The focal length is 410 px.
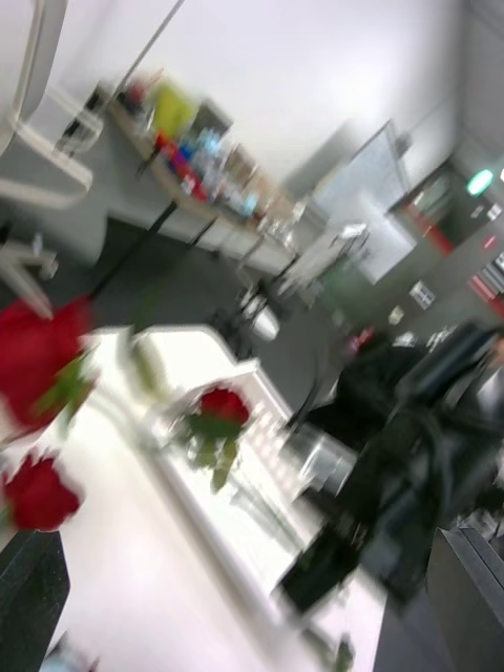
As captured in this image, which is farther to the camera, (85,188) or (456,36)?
(456,36)

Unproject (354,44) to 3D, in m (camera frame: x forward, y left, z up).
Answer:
(2.826, -0.727, 2.027)

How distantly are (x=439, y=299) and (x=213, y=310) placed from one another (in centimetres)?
328.5

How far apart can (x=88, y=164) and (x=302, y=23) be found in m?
1.525

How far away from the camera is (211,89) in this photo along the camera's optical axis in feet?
7.939

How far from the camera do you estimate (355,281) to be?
17.057ft

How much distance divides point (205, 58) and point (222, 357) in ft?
6.502

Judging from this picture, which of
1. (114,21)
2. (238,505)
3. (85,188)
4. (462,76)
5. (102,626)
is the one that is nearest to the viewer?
(102,626)

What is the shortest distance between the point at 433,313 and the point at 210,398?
196.71 inches

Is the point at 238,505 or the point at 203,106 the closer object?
the point at 238,505

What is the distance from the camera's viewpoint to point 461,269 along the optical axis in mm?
4939

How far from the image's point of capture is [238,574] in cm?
57.5

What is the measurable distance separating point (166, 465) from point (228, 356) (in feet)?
1.519

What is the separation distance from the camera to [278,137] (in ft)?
10.263

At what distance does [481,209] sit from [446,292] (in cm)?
103.3

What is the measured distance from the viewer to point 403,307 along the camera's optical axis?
16.885 feet

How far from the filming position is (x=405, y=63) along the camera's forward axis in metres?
3.333

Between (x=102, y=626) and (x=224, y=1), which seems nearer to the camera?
(x=102, y=626)

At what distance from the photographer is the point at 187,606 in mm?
504

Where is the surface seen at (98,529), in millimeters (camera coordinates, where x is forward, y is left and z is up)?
(482, 178, -229)

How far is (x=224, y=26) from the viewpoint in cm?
212.5

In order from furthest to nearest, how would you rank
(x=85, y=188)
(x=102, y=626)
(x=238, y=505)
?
(x=85, y=188), (x=238, y=505), (x=102, y=626)

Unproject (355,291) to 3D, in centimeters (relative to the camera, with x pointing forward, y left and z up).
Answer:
(521.5, -134.0, 57.0)
